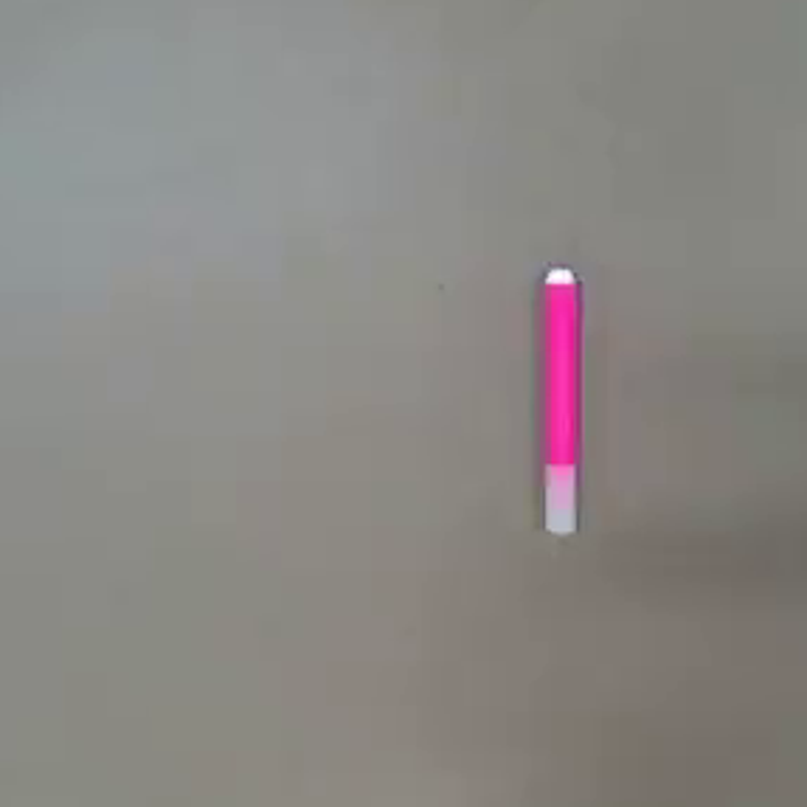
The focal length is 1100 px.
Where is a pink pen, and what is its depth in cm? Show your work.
Position in the image: (560, 403)
Endpoints: (559, 268), (559, 532)
Span in the image = 532 - 268 = 264 px
Actual span ≈ 13.5 cm
Depth = focal length * actual span / span in the image = 1100 * 13.5 / 264 = 56.2 cm
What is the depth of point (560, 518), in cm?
57.0
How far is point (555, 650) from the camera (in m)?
0.594
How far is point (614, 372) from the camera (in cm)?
55.8
